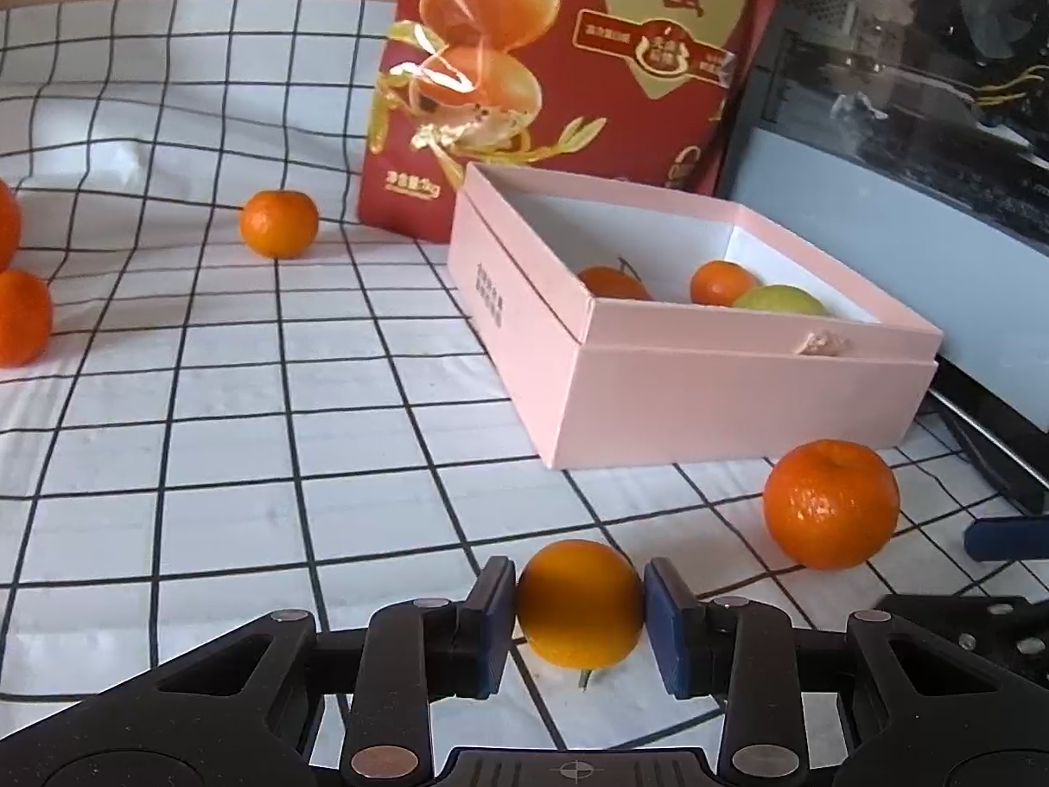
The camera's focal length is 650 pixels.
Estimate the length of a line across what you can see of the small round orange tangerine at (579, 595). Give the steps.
Actual size ≈ 3.0 cm
Edge pixels: (579, 540), (579, 671)
Size in pixels = 671 - 540 = 131 px
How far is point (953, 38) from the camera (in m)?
0.309
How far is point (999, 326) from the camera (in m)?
0.291
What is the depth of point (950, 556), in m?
0.237
